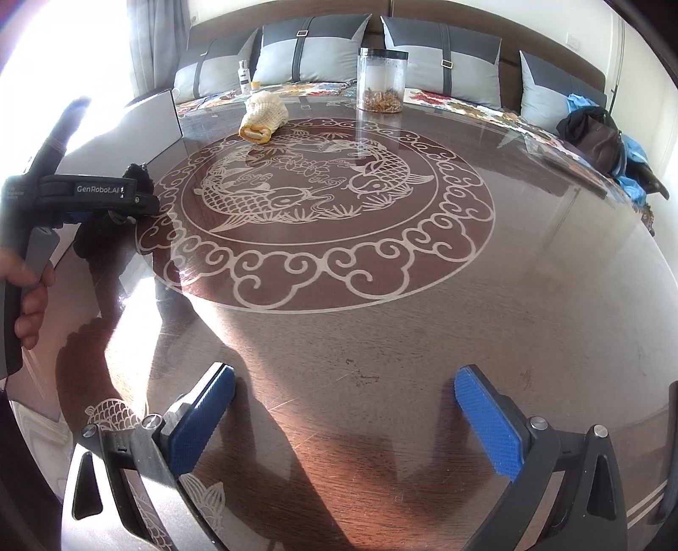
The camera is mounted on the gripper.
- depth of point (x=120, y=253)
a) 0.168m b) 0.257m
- a
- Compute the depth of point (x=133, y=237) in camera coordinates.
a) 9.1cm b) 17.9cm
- b
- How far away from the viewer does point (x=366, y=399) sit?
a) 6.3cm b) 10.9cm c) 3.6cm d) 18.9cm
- b
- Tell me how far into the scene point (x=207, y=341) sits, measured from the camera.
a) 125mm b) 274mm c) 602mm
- a
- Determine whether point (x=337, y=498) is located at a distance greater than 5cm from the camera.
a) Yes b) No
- a
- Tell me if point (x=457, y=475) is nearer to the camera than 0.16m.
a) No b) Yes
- b
